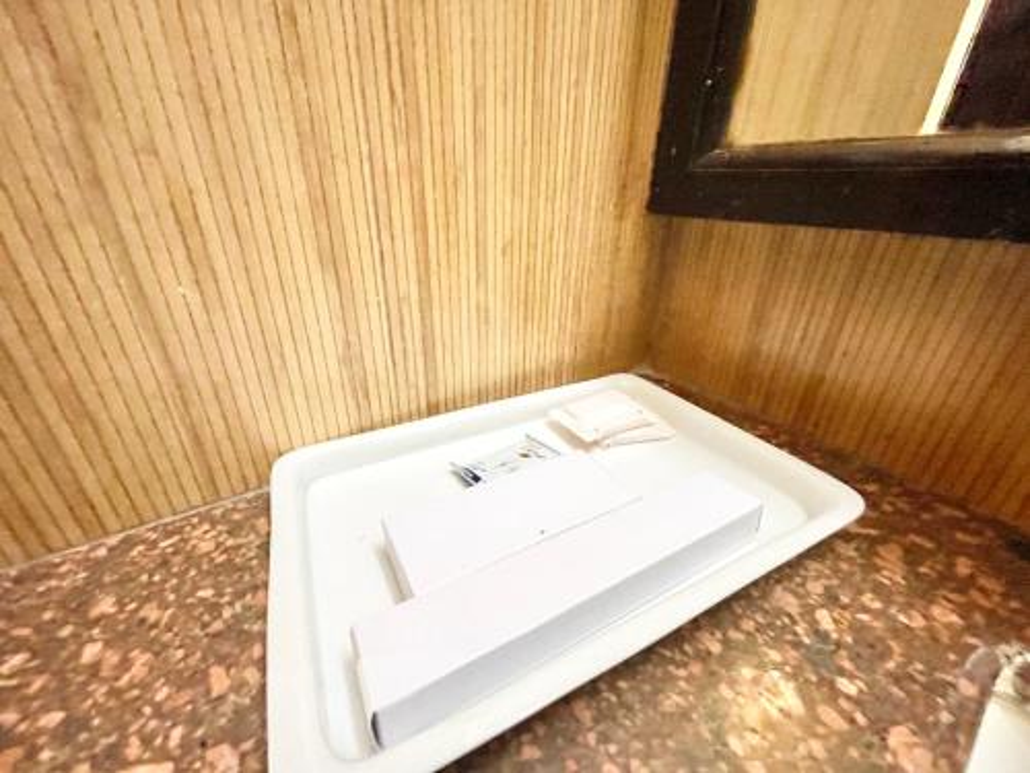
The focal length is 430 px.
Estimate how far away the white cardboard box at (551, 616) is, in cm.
26.2
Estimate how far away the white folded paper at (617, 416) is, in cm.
49.4
